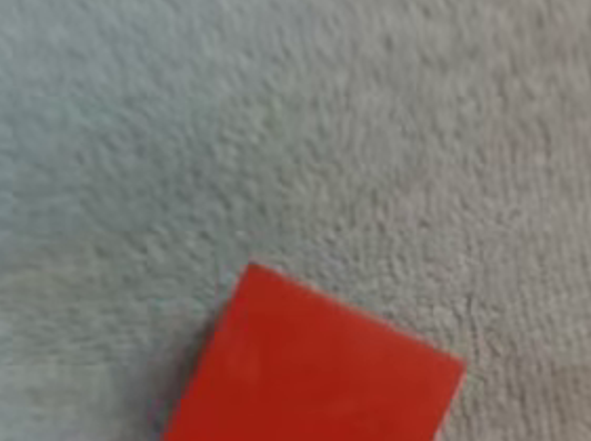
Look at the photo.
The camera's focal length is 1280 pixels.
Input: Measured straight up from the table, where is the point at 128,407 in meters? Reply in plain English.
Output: Measured up from the table, the point at 128,407 is at 0.000 meters.
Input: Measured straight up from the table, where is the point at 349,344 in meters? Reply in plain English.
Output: The point at 349,344 is 0.037 meters above the table.
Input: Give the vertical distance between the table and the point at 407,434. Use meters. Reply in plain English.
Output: The point at 407,434 is 0.038 meters above the table.
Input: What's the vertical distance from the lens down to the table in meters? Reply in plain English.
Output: The lens's height over the table is 0.244 meters.
